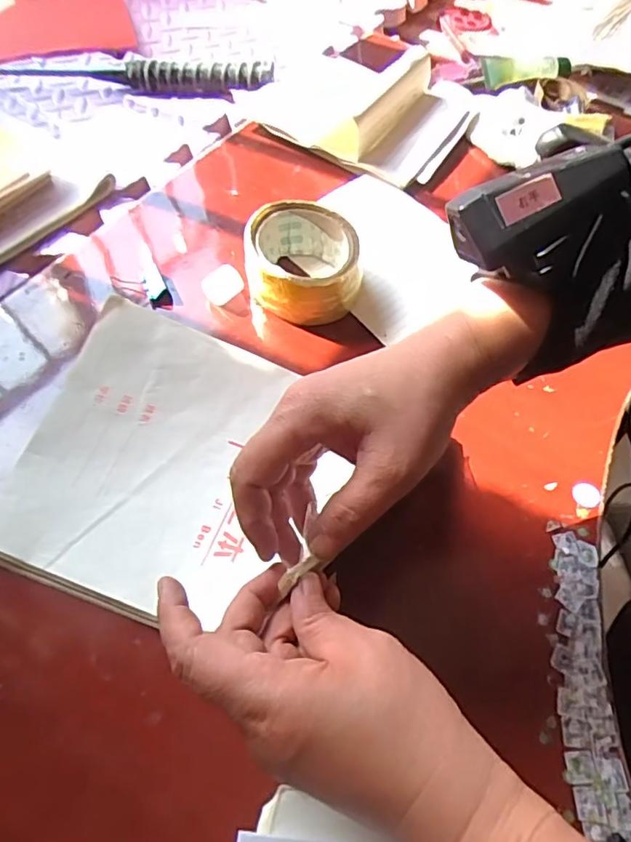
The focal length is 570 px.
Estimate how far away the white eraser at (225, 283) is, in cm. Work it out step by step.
Opposite edges: (205, 297), (239, 273)
Real size ≈ 3.5 cm
Size in pixels = sqrt((239 - 205)^2 + (297 - 273)^2) = 42 px
Distance = focal length * real size / size in pixels = 570 * 3.5 / 42 = 47.5 cm
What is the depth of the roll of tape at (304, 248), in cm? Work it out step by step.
Opposite edges: (304, 200), (305, 326)
Real size ≈ 10.3 cm
Size in pixels = sqrt((305 - 304)^2 + (326 - 200)^2) = 126 px
Distance = focal length * real size / size in pixels = 570 * 10.3 / 126 = 46.6 cm
